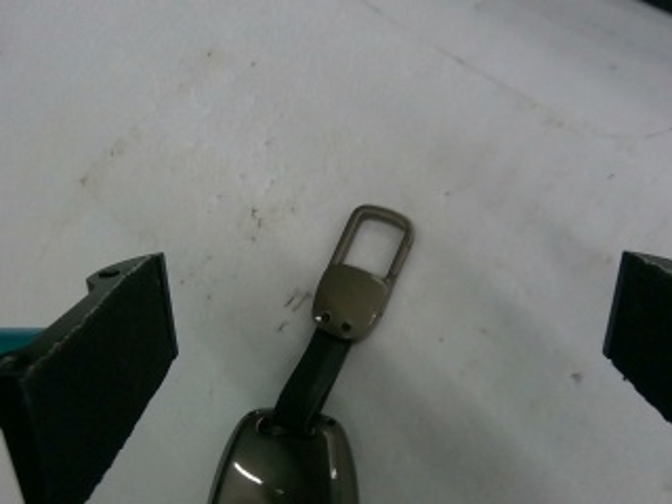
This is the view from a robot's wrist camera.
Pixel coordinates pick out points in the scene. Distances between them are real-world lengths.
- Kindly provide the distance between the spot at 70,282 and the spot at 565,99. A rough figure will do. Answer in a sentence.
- The spot at 70,282 and the spot at 565,99 sit about 18 cm from each other.
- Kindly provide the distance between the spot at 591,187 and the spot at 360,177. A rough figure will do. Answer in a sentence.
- The spot at 591,187 and the spot at 360,177 sit about 7 cm from each other.
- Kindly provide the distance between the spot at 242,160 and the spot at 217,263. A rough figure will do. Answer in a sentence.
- The spot at 242,160 and the spot at 217,263 sit about 4 cm from each other.
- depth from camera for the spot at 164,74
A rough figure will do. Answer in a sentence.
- The spot at 164,74 has a depth from the camera of 18 cm.
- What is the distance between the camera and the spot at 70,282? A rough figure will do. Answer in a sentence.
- From the look of it, the spot at 70,282 is 16 cm from the camera.
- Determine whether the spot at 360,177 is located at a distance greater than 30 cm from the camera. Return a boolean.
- false
